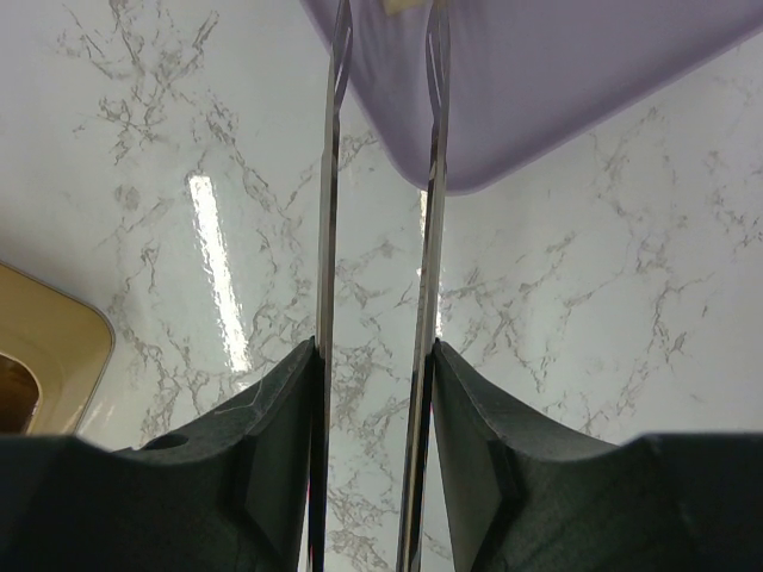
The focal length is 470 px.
[request] Judging by the photo, is the gold tray at (48, 358) more to the left or more to the right than the purple tray at (537, 84)?
[reply] Left.
[request] Against the gold tray at (48, 358), is the purple tray at (537, 84) down or up in the picture?
[reply] Up.
